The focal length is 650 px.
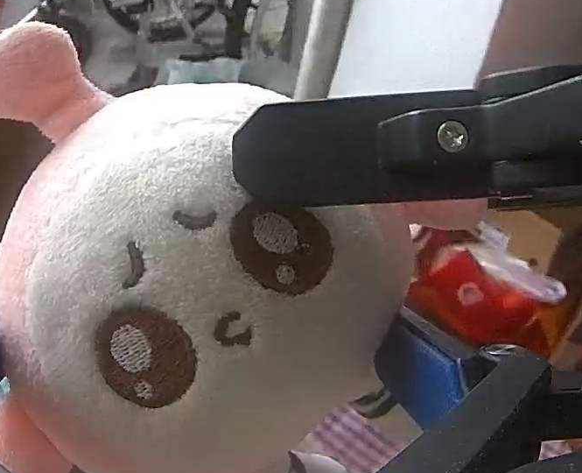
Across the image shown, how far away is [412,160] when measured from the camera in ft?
0.339

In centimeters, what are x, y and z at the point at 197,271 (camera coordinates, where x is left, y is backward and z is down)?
(1.7, -11.8, 0.6)

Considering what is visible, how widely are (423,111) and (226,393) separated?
0.198 feet

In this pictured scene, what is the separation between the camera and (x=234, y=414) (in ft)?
0.390

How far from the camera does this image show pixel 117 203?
0.390ft

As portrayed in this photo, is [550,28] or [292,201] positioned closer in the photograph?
[292,201]

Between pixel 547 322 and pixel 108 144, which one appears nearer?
pixel 108 144

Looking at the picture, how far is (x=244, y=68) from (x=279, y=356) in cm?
129.2

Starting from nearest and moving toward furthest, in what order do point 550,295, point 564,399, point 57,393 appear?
1. point 564,399
2. point 57,393
3. point 550,295

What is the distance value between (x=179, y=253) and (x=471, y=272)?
3.241ft

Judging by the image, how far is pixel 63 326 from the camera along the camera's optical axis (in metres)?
0.116

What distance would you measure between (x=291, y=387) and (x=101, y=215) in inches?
1.89

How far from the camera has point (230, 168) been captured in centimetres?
12.1

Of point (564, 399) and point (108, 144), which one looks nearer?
point (564, 399)

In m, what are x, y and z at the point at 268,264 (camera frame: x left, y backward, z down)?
(0.004, -0.120, 0.005)

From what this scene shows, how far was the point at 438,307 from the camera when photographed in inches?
42.71

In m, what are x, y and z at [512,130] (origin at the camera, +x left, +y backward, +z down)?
(-0.033, -0.094, -0.015)

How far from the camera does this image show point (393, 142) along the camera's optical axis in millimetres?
106

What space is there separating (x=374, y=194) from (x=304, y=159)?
1.3 cm

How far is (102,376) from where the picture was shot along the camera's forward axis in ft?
0.380

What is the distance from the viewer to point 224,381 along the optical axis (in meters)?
0.117

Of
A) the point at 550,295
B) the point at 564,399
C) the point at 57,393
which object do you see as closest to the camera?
the point at 564,399

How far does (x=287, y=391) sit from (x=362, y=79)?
107.9 cm
